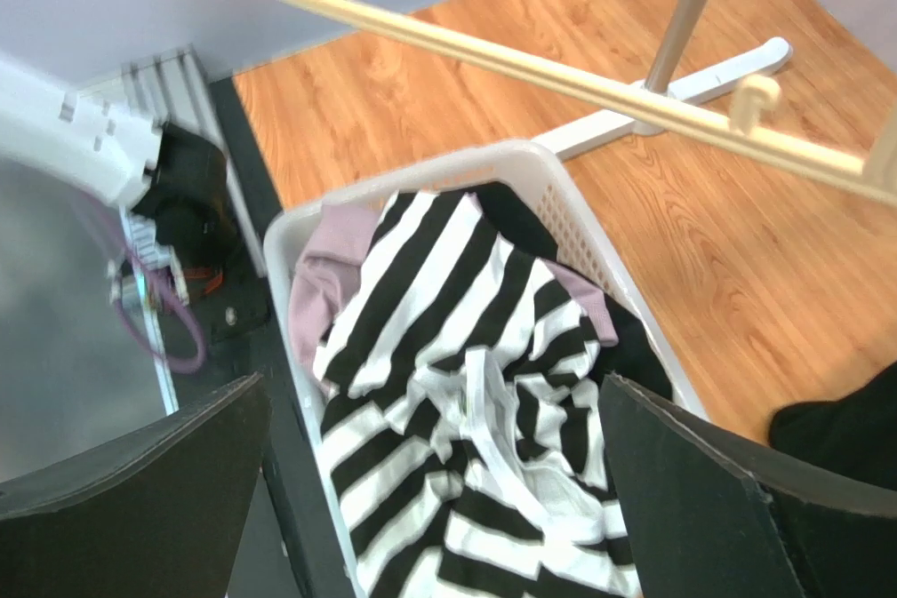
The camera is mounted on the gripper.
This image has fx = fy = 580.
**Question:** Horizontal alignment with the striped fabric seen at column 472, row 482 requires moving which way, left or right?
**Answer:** right

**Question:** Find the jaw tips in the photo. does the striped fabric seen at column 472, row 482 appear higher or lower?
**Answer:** lower

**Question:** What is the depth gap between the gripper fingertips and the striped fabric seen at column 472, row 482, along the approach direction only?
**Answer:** roughly 71 millimeters

